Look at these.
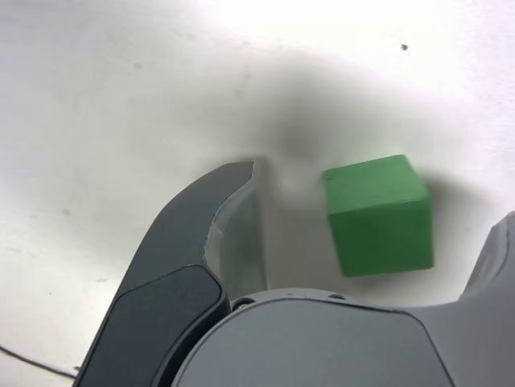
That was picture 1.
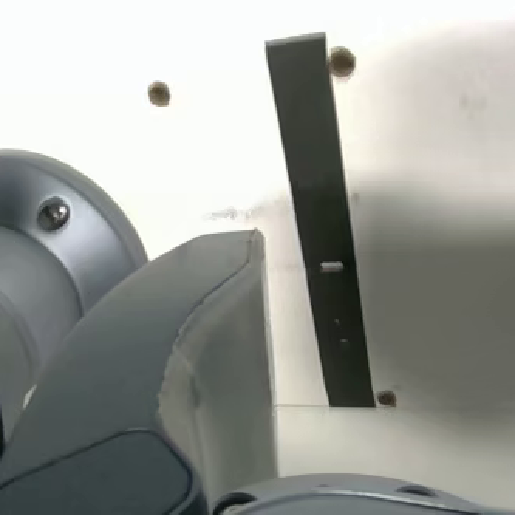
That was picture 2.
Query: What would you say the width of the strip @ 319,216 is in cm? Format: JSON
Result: {"estimate_cm": 1.9}
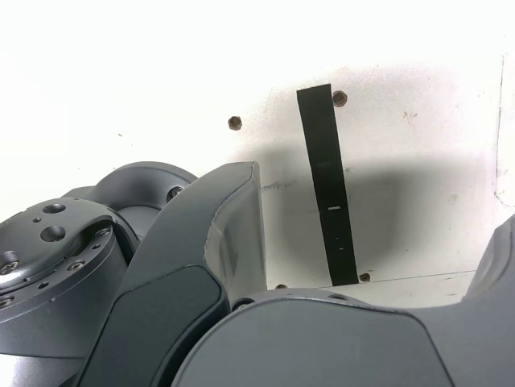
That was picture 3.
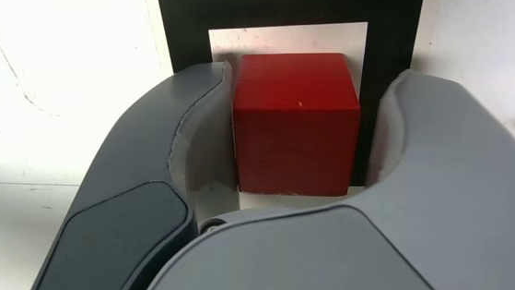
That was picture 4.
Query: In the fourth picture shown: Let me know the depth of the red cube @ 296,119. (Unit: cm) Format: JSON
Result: {"estimate_cm": 11.5}
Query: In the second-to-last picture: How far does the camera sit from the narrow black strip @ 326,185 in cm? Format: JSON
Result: {"estimate_cm": 20.9}
